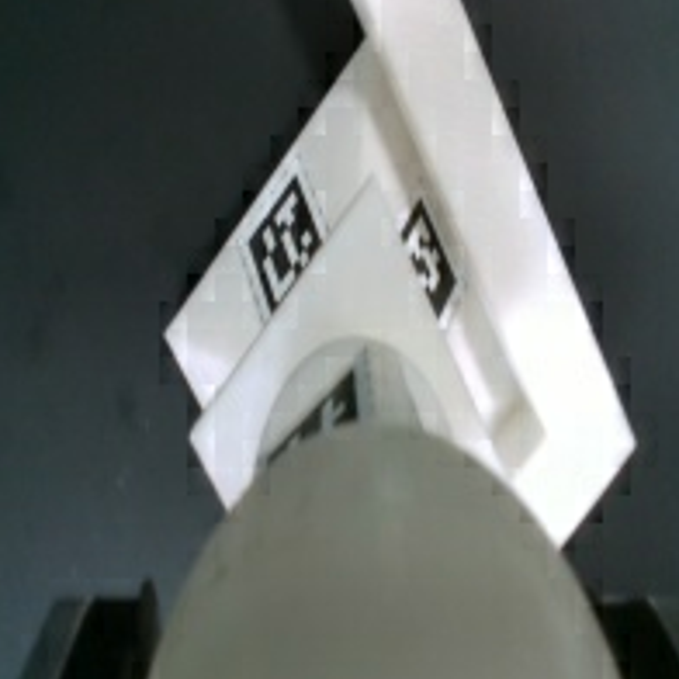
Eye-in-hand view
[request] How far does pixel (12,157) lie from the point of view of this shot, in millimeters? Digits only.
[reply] 183
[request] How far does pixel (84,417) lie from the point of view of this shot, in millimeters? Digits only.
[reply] 195
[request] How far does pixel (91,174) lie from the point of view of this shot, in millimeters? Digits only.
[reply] 185
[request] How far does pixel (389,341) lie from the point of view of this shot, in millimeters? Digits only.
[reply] 130
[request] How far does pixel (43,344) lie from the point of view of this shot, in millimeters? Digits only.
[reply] 192
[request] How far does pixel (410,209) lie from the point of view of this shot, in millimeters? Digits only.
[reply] 175
